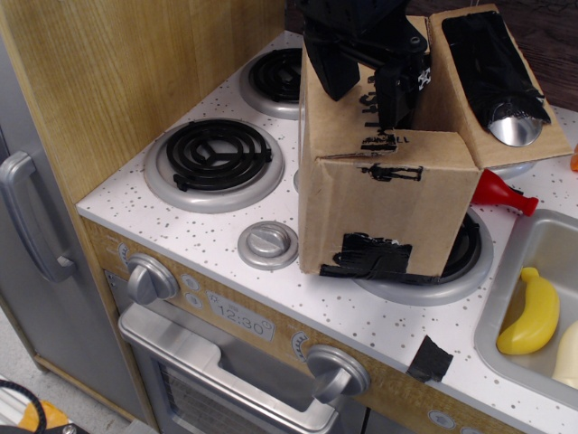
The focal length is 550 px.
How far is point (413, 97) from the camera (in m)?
0.35
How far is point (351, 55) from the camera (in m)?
0.35
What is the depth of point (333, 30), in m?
0.33
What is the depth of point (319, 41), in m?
0.36
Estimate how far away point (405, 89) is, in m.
0.33
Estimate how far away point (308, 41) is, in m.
0.36
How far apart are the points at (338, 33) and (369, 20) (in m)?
0.02
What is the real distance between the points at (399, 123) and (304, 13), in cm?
9.3
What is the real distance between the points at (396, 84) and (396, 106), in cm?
1.8
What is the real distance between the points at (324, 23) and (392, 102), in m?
0.06
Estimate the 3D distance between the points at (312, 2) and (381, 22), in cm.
5.7
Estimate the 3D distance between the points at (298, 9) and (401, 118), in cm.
9.8
